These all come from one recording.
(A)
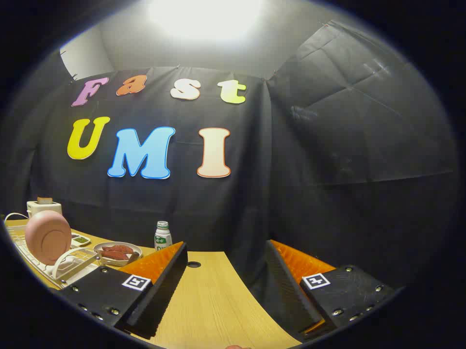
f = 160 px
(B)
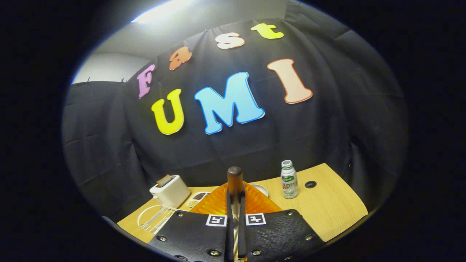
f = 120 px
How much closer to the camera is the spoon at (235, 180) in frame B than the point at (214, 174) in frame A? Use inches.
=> 25.3 in
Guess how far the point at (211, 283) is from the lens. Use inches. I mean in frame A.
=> about 11.9 in
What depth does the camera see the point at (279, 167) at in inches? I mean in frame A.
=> about 32.4 in
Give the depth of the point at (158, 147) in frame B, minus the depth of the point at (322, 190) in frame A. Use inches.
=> 8.5 in
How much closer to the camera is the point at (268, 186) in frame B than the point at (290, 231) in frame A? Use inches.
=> 6.2 in
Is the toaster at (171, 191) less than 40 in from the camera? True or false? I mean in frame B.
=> true
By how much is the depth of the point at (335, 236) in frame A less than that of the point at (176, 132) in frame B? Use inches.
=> 10.9 in
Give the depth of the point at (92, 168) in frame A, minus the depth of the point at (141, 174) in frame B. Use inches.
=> -8.3 in
